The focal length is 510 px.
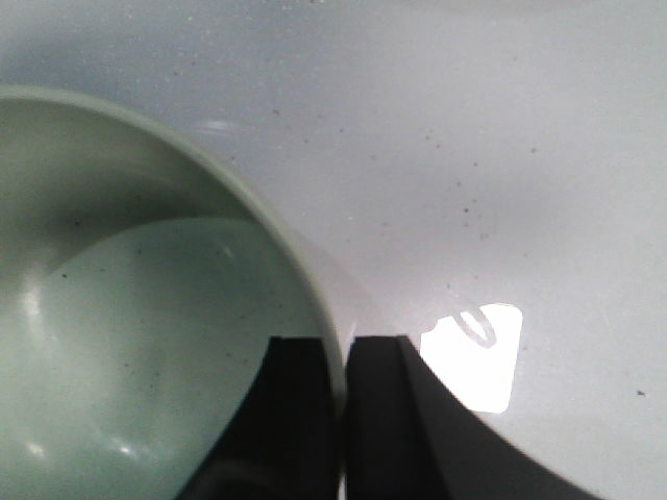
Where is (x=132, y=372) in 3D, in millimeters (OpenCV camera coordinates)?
(-57, 39, 149)

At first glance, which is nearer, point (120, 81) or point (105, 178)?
point (105, 178)

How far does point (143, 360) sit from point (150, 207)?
0.146 ft

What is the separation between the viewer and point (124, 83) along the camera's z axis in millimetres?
163

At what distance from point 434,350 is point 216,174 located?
9.1cm

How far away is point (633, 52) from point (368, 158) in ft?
0.271

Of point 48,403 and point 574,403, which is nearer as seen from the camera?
point 48,403

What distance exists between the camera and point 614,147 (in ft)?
0.511

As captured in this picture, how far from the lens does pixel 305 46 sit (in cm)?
15.7

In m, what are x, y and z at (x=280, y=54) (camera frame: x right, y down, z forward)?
(-0.015, -0.056, 0.158)

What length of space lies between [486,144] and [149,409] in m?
0.127

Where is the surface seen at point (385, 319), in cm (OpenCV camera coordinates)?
(1.8, 2.7, 16.9)

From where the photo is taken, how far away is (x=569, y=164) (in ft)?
0.516

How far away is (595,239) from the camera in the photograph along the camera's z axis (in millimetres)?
160

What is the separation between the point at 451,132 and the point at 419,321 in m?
0.061

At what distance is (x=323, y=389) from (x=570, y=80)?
0.121 m

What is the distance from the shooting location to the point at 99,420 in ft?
0.481

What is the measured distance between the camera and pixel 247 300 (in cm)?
15.0

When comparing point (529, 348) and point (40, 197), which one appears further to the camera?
point (529, 348)

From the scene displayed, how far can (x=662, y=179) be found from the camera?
0.513 ft

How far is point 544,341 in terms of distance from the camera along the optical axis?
0.547 feet
